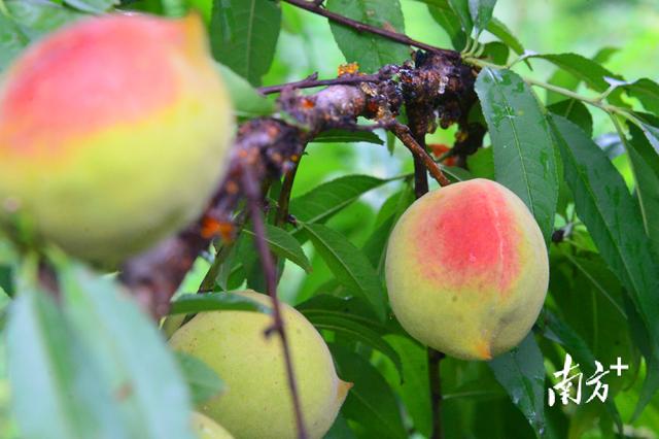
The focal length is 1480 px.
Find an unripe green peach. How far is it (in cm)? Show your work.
Pixel: (466, 269)
Opposite edges: (466, 358), (469, 180)
Apparent span = √((469 - 466)² + (358 - 180)²) = 178 px
Real span ≈ 6.7 cm
Distance from the camera = focal length × real span / apparent span = 1480 × 6.7 / 178 = 55.7 cm
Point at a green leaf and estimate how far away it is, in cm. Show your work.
Pixel: (521, 142)
Opposite edges: (494, 70), (550, 235)
Apparent span = √((550 - 494)² + (235 - 70)²) = 174 px
Real span ≈ 7.3 cm
Distance from the camera = focal length × real span / apparent span = 1480 × 7.3 / 174 = 62.1 cm
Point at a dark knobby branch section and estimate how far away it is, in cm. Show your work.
Pixel: (287, 145)
Opposite edges: (120, 275), (457, 59)
Apparent span = √((457 - 120)² + (275 - 59)²) = 400 px
Real span ≈ 13.8 cm
Distance from the camera = focal length × real span / apparent span = 1480 × 13.8 / 400 = 51.1 cm
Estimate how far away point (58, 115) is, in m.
0.393
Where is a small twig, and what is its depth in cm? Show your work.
Pixel: (321, 82)
Opposite edges: (258, 89), (386, 77)
Apparent span = √((386 - 258)² + (89 - 77)²) = 129 px
Real span ≈ 4.9 cm
Distance from the camera = focal length × real span / apparent span = 1480 × 4.9 / 129 = 56.2 cm
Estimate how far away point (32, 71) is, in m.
0.401
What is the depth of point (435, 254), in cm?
56.3
